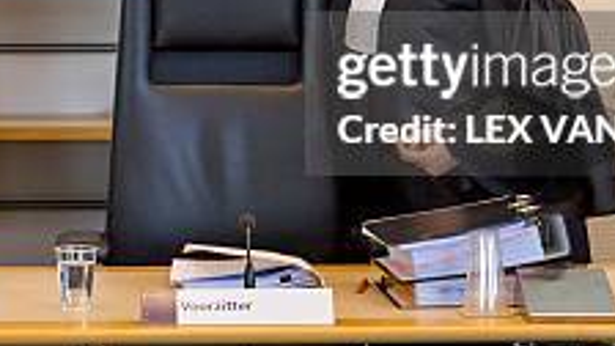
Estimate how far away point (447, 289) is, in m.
3.125
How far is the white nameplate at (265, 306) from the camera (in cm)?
296.7
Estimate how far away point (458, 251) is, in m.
3.115
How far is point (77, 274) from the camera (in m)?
3.129
